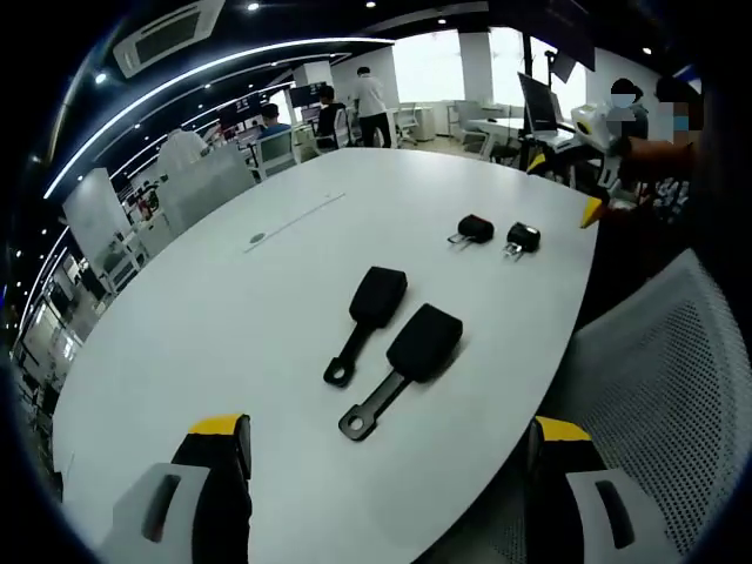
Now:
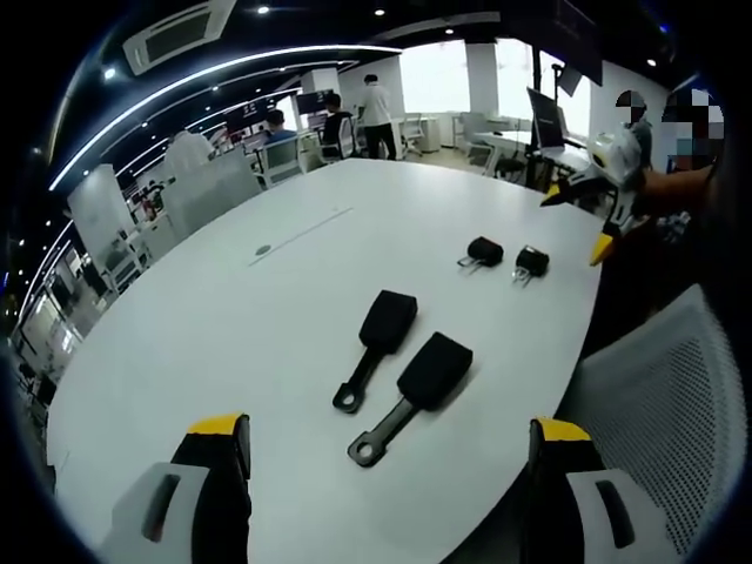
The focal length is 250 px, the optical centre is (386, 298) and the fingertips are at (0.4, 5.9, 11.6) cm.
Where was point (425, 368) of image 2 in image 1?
[416, 339]
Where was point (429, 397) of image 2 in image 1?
[420, 369]
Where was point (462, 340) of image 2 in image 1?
[451, 311]
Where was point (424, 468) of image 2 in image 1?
[417, 441]
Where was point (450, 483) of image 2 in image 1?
[445, 456]
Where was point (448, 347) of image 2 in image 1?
[437, 318]
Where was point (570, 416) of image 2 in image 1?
[566, 390]
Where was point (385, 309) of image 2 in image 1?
[375, 284]
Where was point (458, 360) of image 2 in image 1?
[448, 330]
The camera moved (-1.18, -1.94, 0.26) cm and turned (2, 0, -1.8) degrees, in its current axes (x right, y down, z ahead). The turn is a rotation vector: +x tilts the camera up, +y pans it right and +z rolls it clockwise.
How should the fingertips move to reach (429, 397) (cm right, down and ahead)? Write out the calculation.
Match in image 1: (420, 369)
Lens distortion: too large to triangulate
Depth ≈ 21.6 cm
Right of the camera ≈ 4.0 cm
Down from the camera ≈ 9.2 cm
Offset = (right, down, depth) - fingertips = (4.0, 9.2, 21.6) - (0.4, 5.9, 11.6) = (3.6, 3.3, 10.0) cm
Between the fingers? no
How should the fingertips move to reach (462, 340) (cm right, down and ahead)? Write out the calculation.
Match in image 1: (451, 311)
Lens distortion: too large to triangulate
Depth ≈ 28.2 cm
Right of the camera ≈ 8.9 cm
Down from the camera ≈ 4.9 cm
Offset = (right, down, depth) - fingertips = (8.9, 4.9, 28.2) - (0.4, 5.9, 11.6) = (8.5, -1.0, 16.6) cm
Between the fingers? no
